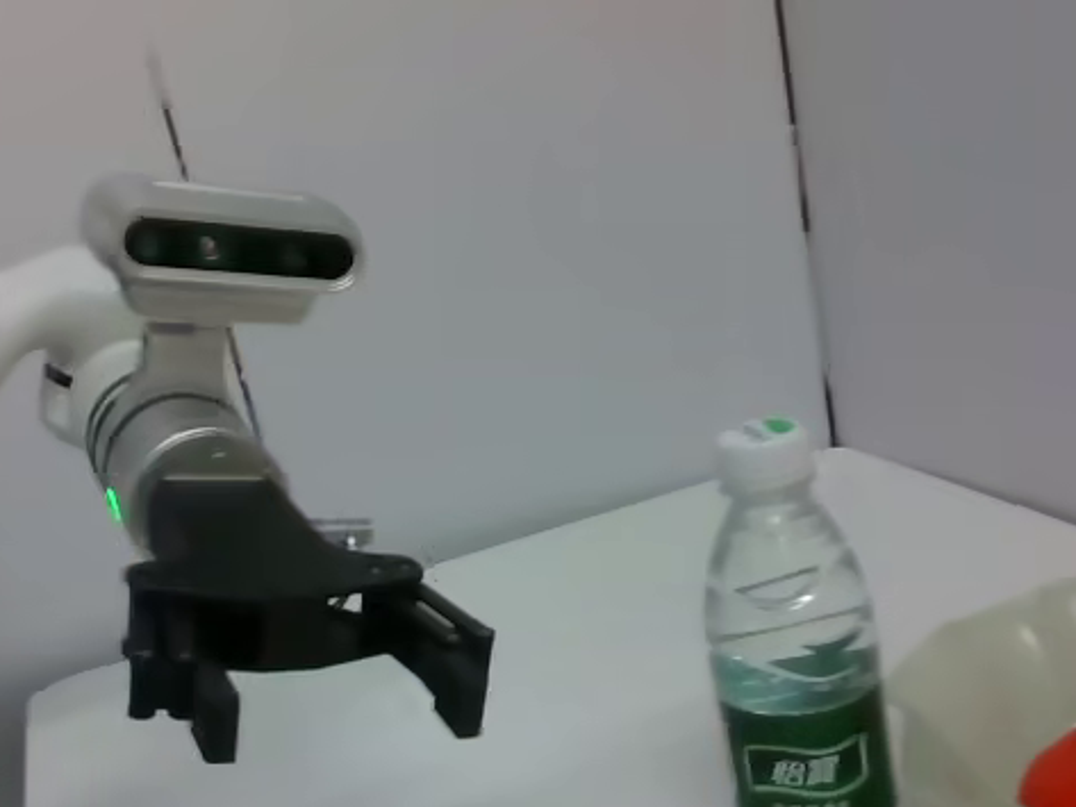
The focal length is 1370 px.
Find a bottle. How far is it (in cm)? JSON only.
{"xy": [790, 614], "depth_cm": 47.5}
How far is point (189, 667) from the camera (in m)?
0.417
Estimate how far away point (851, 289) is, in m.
0.930
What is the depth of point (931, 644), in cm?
55.9
